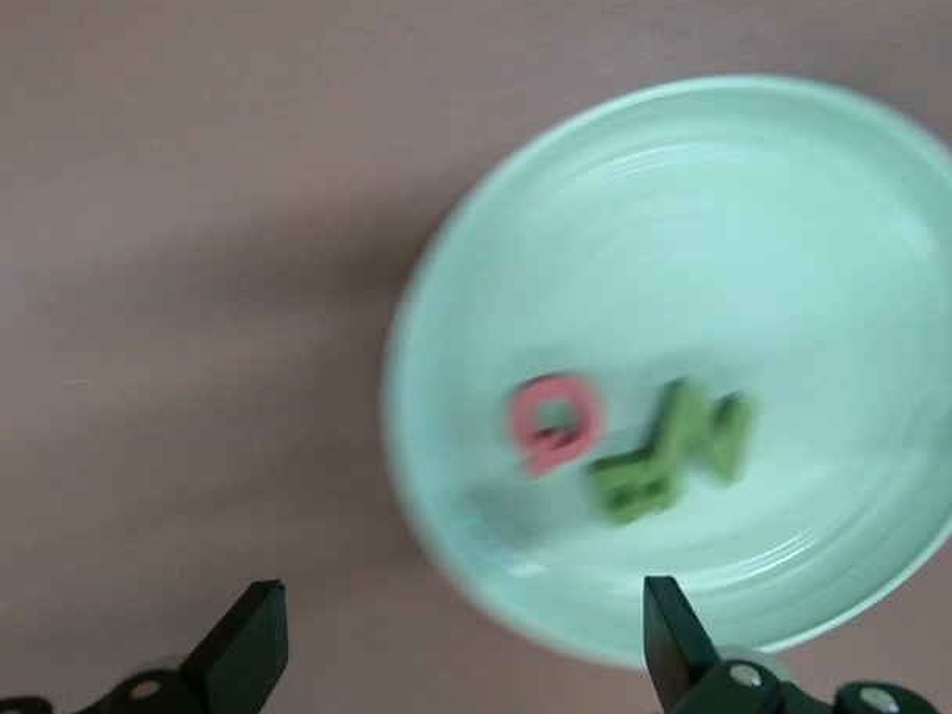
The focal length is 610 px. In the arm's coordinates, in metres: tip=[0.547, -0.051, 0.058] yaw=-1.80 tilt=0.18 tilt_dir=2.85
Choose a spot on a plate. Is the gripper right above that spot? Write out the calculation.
Plate: pixel (768, 240)
Going straight down, the gripper lands at: (473, 496)
Offset right in the picture ~ 0.097 m
Offset up in the picture ~ 0.086 m
Picture right, in the arm's axes = (cos(yaw), sin(yaw)) = (cos(-1.80), sin(-1.80)) = (-0.227, -0.974)
Picture up, in the arm's axes = (-sin(yaw), cos(yaw)) = (0.974, -0.227)
Move = offset right * picture right + offset up * picture up = 0.097 * (-0.227, -0.974) + 0.086 * (0.974, -0.227) = (0.062, -0.114) m
New position = tip + move = (0.547, -0.051) + (0.062, -0.114) = (0.609, -0.165) m
Distance to move = sqrt(0.062**2 + (-0.114)**2) = 0.130 m
Lined up (within 0.02 m)? 0.130 >= 0.02, so no
